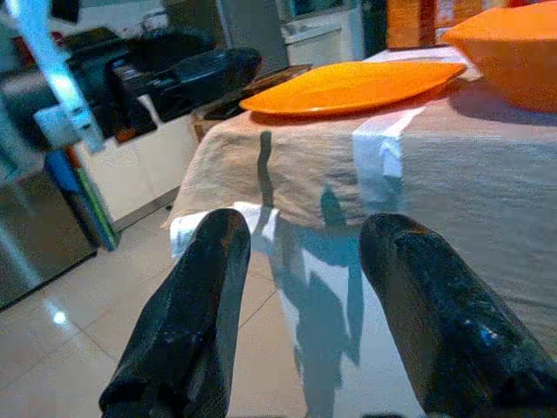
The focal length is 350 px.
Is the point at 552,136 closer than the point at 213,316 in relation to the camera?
No

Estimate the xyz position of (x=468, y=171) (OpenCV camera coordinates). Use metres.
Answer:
(0.127, -0.022, 0.234)

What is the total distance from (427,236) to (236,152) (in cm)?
31.7

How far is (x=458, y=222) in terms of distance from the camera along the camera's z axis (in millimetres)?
257

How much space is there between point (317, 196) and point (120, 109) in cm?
18.0

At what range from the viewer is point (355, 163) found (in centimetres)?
28.6

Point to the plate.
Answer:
(348, 85)

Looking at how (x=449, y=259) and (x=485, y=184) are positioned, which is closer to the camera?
(x=449, y=259)

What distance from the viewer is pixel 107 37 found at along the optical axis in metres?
0.192

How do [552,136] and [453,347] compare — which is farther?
[552,136]

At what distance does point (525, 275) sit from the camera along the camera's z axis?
244mm

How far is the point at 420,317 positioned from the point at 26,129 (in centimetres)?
21.0

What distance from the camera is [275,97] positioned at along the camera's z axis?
40.6 centimetres

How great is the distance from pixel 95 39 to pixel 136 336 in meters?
0.183

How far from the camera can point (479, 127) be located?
227 millimetres

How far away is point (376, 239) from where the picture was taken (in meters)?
0.093

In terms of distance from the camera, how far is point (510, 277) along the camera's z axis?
0.826 feet

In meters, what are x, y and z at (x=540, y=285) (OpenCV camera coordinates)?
(0.179, 0.054, 0.240)
